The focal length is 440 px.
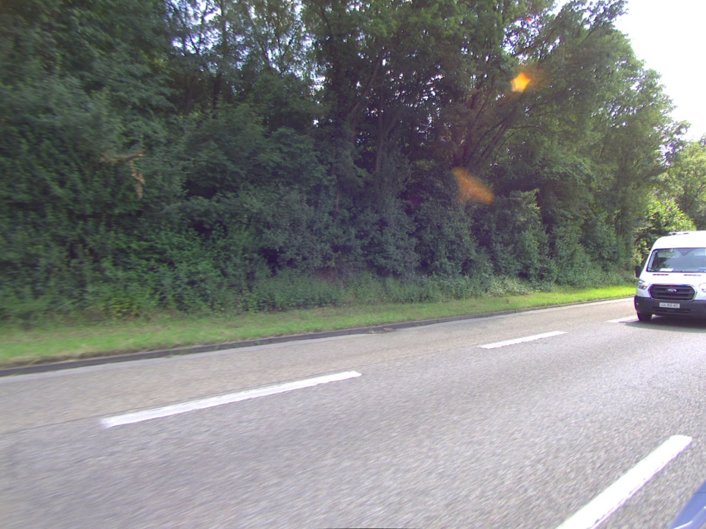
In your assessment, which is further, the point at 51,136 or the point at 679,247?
the point at 679,247

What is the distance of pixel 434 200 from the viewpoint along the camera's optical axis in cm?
1758

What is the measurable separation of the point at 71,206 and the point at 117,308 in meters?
2.28

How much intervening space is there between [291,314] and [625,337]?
7.64m

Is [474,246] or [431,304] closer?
[431,304]

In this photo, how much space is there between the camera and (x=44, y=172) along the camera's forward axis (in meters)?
9.13

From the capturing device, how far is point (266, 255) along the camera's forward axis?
14.2 m

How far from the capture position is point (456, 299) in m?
16.0

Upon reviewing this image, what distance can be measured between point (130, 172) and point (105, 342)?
14.1 feet

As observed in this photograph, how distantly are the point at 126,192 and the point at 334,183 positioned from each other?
6788 mm

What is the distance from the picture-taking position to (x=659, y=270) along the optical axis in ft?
37.7

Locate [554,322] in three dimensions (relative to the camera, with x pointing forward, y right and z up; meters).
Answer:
(11.18, 5.25, -1.46)

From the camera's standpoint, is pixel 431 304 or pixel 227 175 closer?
pixel 227 175

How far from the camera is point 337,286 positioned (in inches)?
563

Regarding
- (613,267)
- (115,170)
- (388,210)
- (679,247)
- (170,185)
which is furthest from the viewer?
(613,267)

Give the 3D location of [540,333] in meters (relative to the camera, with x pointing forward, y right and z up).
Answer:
(9.43, 4.10, -1.45)

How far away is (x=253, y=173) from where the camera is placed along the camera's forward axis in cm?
1397

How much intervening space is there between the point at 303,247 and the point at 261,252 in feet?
4.19

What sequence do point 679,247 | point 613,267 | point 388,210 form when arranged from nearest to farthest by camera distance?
1. point 679,247
2. point 388,210
3. point 613,267

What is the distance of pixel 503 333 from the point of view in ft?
30.9

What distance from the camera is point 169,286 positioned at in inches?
405

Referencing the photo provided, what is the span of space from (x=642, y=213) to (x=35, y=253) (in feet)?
122

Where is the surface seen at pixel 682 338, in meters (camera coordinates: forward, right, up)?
(8.61, 6.67, -1.45)
